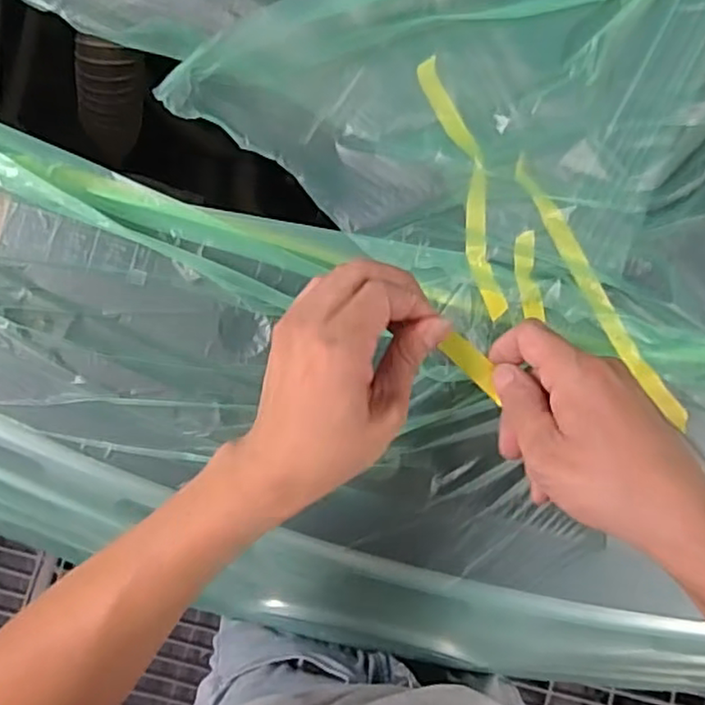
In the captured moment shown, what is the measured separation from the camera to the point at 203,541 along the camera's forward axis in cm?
33.5

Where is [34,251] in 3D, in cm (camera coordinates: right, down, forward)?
(-22.7, -7.2, 46.2)

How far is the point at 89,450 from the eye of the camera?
0.464 metres

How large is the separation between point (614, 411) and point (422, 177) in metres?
0.234

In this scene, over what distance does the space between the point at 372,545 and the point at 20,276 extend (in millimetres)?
319

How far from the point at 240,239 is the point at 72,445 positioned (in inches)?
7.50

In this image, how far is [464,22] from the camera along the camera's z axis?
472 mm

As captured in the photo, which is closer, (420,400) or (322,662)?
(420,400)

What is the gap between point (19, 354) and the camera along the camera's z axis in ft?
1.468

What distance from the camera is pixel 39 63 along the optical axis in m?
0.618

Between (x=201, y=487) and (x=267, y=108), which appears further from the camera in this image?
(x=267, y=108)

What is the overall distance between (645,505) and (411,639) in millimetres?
364

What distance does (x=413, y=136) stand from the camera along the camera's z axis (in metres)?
0.475

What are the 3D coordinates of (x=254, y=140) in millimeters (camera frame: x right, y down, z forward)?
(-70, -150, 460)

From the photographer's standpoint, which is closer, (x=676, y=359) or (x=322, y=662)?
(x=676, y=359)

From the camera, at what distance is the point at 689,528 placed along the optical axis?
295 millimetres

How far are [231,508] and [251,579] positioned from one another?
9.79 inches

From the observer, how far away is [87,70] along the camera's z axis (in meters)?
0.602

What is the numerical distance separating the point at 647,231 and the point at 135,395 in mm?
393

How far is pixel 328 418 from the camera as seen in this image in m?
0.320

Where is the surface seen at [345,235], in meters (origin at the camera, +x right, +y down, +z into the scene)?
(-0.005, -0.085, 0.474)

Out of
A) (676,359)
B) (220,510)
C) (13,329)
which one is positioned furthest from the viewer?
(676,359)

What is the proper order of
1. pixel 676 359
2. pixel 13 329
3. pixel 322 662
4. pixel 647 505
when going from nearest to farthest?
pixel 647 505, pixel 13 329, pixel 676 359, pixel 322 662
